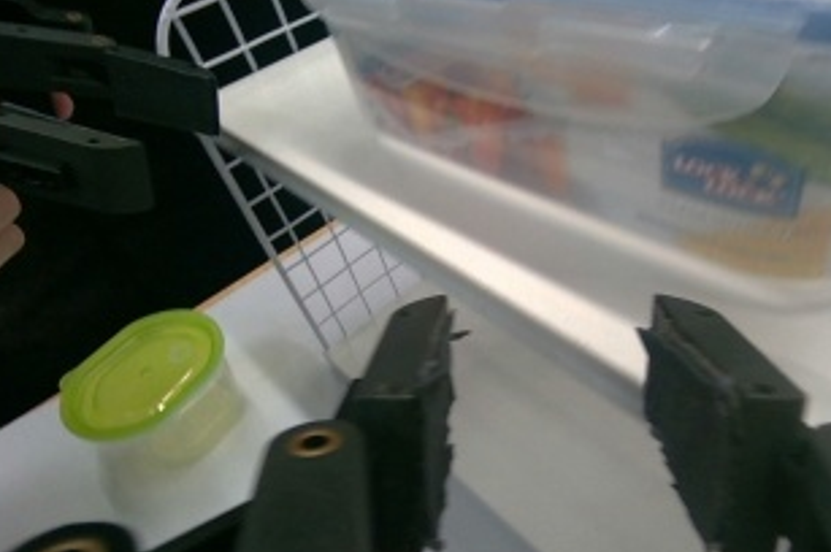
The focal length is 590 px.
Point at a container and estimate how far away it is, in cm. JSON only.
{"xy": [152, 399], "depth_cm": 36.2}
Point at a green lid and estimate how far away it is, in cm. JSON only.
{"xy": [155, 363], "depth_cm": 38.1}
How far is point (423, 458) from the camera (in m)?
0.075
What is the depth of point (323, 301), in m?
0.489
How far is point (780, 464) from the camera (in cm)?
7.1
